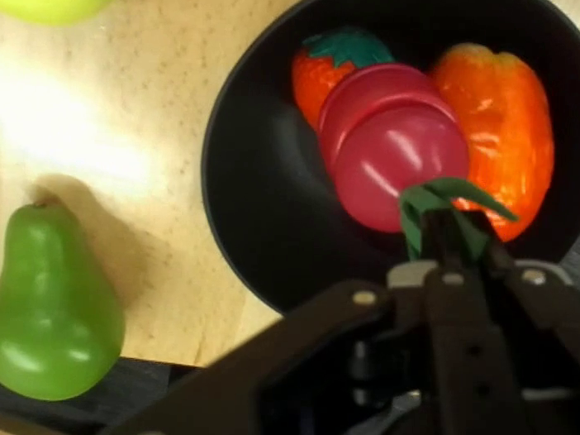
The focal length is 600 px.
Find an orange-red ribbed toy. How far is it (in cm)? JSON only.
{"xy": [499, 123], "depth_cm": 23.9}
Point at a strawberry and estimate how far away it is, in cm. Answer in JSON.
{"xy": [311, 82], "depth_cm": 24.1}
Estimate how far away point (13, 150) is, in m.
0.285
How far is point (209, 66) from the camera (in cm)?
27.7
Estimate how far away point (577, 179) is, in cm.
27.1
